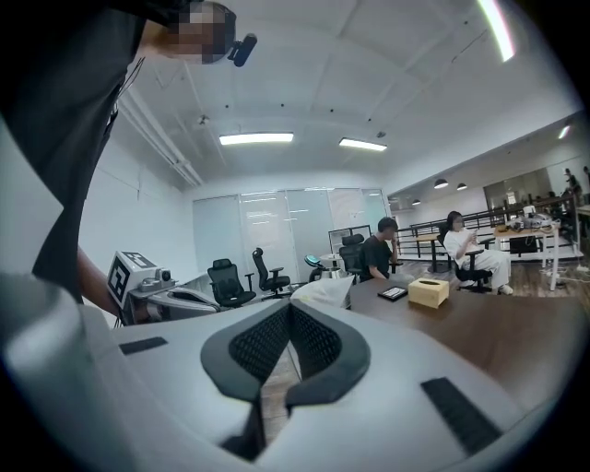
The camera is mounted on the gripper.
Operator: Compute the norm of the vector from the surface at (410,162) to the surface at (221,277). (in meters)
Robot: 5.192 m.
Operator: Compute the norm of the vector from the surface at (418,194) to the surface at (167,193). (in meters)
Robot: 8.568 m.
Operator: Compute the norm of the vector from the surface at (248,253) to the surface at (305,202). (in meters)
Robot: 1.803 m.
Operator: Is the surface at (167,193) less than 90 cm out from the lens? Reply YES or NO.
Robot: NO.
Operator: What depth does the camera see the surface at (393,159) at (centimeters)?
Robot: 337.4 cm.
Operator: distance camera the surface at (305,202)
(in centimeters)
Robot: 334.6 cm.
